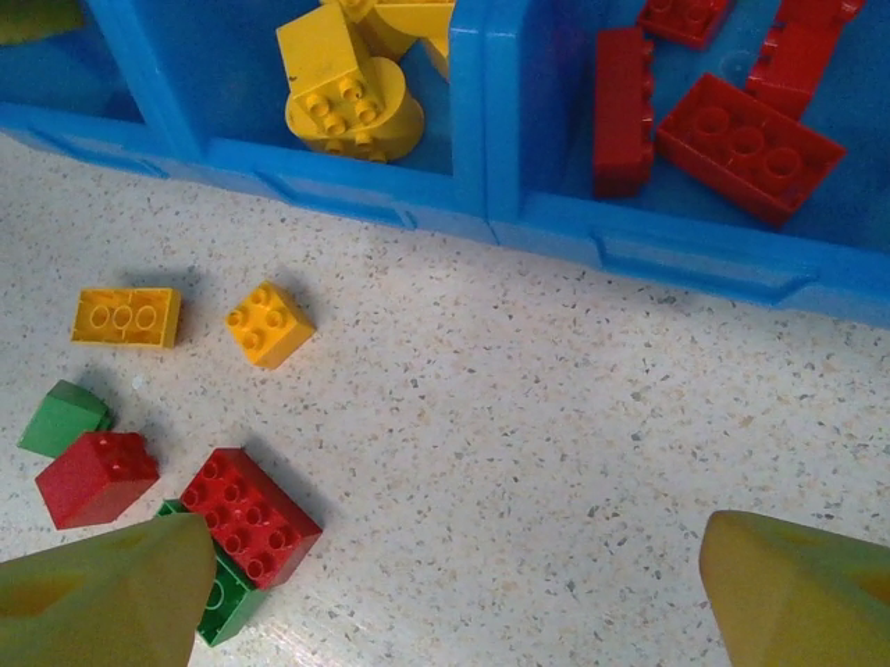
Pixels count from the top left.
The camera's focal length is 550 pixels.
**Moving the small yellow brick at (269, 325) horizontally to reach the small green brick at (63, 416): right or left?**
Left.

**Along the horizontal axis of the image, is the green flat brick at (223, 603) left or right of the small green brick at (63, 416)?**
Right.

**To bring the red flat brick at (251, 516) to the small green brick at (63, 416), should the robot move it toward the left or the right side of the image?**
Left.

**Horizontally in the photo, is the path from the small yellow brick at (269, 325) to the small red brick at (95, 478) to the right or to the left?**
Left.

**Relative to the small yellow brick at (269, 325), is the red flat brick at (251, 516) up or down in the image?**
Down.

